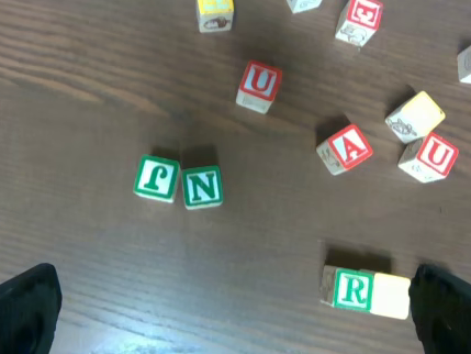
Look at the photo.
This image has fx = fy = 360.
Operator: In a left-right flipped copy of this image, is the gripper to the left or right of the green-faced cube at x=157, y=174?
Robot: left
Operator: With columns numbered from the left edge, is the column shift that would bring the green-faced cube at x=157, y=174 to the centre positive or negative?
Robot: positive
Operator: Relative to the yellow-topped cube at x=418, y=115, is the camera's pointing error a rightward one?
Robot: no
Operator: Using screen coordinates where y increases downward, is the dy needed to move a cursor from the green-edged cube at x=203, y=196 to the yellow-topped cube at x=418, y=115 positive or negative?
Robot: negative
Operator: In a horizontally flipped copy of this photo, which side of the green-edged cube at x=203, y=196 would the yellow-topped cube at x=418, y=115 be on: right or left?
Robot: left
